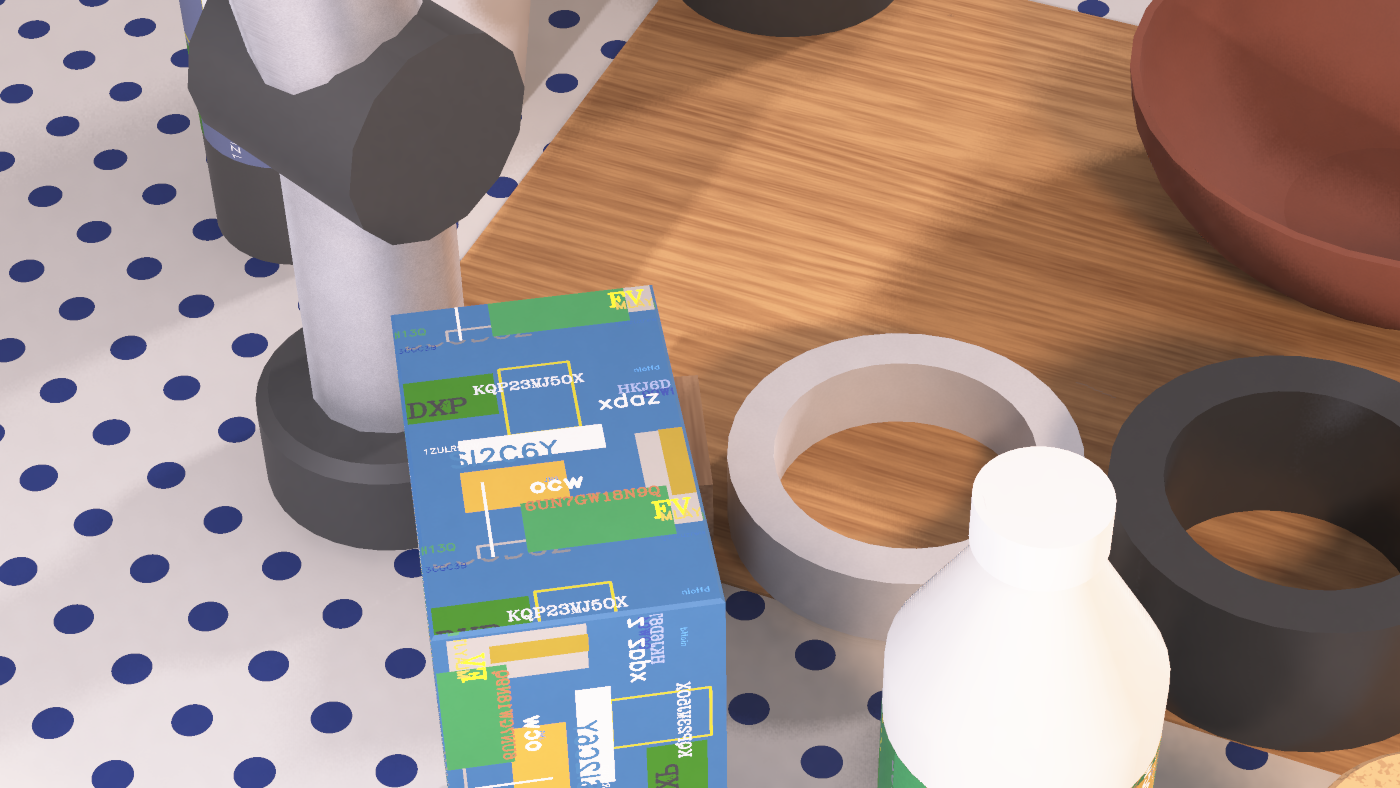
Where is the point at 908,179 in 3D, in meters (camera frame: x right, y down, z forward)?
(0.070, -0.072, 0.918)

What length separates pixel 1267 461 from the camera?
31.11 inches

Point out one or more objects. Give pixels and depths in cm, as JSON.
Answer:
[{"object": "box", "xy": [562, 546], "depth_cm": 56.6}, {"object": "bottle", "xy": [1026, 646], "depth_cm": 57.9}]

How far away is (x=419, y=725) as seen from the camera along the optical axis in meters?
0.750

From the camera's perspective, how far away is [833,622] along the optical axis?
2.527 ft

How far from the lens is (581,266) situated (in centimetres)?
88.8

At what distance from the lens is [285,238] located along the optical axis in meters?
0.884

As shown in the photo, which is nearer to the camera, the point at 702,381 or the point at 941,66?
the point at 702,381

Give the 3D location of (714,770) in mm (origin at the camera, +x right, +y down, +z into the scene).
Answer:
(3, 81, 592)

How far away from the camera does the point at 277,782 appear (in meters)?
0.737

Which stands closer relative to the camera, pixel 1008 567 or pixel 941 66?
pixel 1008 567

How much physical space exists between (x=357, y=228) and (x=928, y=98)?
0.284 meters

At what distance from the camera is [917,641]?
59.8 centimetres

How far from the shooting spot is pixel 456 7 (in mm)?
892

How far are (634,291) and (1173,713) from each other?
8.66 inches

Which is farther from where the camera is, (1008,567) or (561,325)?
(561,325)

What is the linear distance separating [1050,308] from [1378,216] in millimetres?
117

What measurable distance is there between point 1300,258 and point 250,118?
30.9 cm
